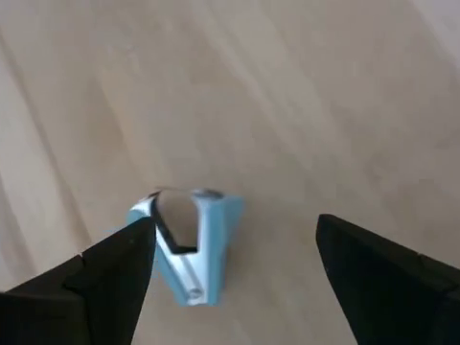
**Sideways adjustment for the light blue staple remover (cm)?**
left by 1.7 cm

**Which direction along the image's vertical axis must the gripper shift to point at the light blue staple remover?**
down

